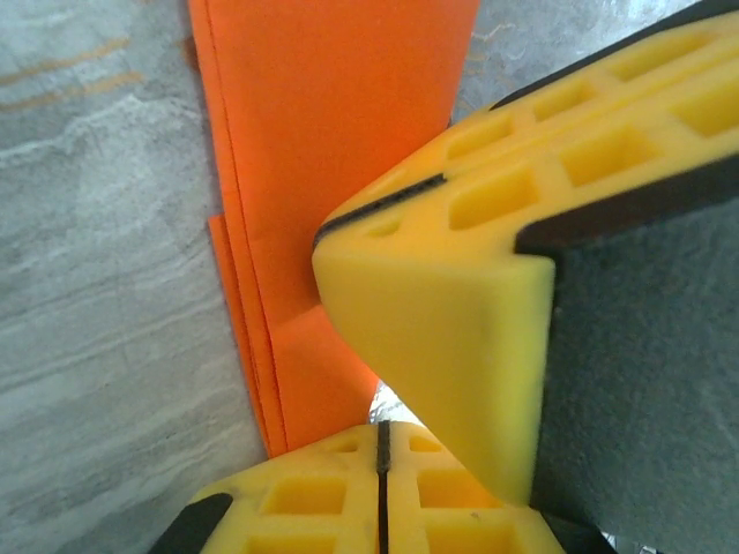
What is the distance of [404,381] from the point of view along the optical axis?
60 millimetres

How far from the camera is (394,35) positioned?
0.071 metres

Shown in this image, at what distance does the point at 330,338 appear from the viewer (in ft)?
0.256

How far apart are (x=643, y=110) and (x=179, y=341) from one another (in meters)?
0.063

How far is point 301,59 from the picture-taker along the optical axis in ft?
0.207

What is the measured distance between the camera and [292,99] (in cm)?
6.4

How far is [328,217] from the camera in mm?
71

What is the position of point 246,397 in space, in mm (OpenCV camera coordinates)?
(-20, 19, 72)

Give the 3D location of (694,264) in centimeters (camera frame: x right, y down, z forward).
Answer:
(2.4, -0.1, 3.3)

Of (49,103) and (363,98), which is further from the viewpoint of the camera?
(363,98)

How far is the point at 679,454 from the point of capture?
0.043 m

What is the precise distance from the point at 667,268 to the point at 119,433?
6.5cm

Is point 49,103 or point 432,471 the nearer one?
point 49,103

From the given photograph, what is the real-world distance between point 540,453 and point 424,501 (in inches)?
1.12

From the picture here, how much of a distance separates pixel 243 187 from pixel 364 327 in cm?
2.6

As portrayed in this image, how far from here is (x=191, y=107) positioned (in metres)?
0.057

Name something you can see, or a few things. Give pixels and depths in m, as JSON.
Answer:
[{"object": "paper plane", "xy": [335, 115], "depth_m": 0.068}]
